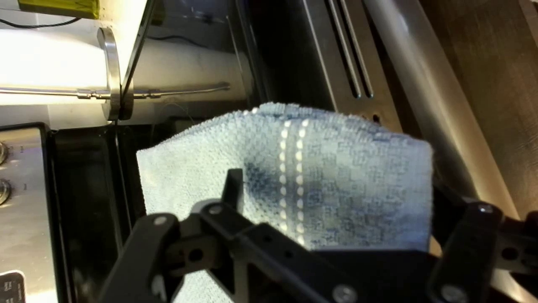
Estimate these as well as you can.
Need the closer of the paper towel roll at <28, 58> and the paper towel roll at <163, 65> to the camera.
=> The paper towel roll at <163, 65>
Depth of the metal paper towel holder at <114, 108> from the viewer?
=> ~54.0cm
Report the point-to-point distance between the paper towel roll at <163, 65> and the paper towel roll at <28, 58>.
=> ~30.2cm
